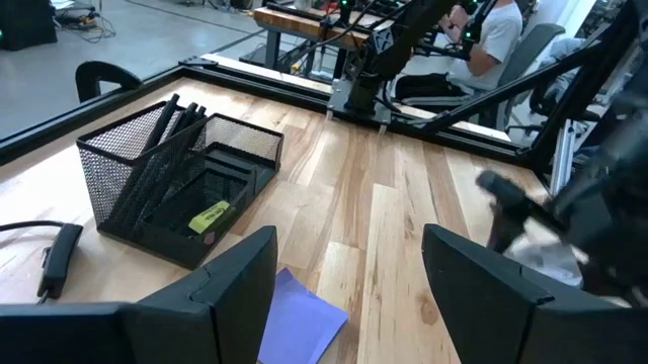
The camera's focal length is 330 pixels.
Straight-line distance, the surface at <118, 288> to the table near <380, 217>, in cm? Roughly is fine. ~29 cm
Between the table near <380, 217> and the surface at <163, 61>, what's closest to the camera? the table near <380, 217>
Tell me if the surface at <84, 144> is farther away than the surface at <520, 147>. (Y/N) N
Depth-wise, which is further back, the surface at <118, 288> or the surface at <267, 94>? the surface at <267, 94>
The surface at <152, 169> and the surface at <163, 61>: distance, in cm? Roughly is fine. ~320 cm
Compare the depth of the surface at <450, 253> and the surface at <152, 169>. Which is farther? the surface at <152, 169>
Straight-line distance, the surface at <267, 94> to the surface at <520, 147>, in cm? Roughly is fine. ~52 cm
distance the surface at <84, 144> and the surface at <450, 253>
[cm] Roughly is fine. ~28 cm
